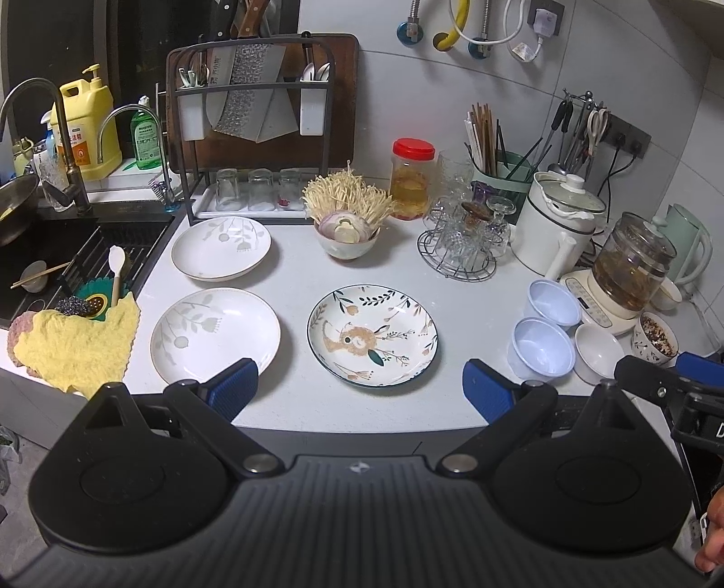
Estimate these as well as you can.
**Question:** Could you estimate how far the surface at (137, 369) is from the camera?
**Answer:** 39.9 centimetres

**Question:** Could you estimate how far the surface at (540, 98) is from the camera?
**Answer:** 65.5 centimetres

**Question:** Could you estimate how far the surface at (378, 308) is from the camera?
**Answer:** 53.4 centimetres

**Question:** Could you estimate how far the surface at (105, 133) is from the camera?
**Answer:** 65.8 centimetres

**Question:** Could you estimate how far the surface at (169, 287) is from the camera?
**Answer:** 52.2 centimetres

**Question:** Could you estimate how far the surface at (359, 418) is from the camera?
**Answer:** 40.2 centimetres

